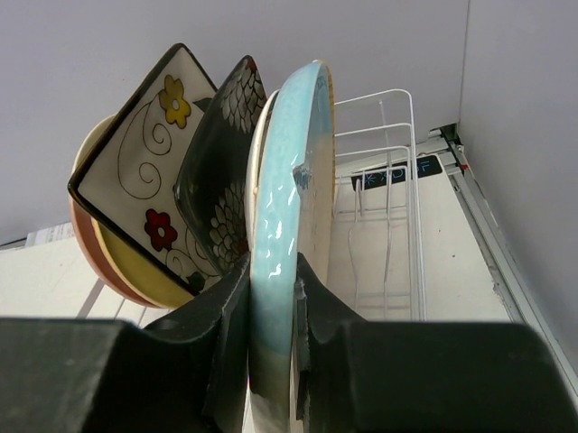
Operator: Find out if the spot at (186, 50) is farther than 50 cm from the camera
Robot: no
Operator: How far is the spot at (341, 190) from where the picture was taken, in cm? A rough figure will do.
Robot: 46 cm
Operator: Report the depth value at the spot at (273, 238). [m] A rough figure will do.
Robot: 0.11 m
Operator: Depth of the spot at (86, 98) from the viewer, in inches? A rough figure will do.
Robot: 17 in
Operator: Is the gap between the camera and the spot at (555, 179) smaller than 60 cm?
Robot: yes
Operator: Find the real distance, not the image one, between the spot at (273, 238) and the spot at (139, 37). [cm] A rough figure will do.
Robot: 38 cm
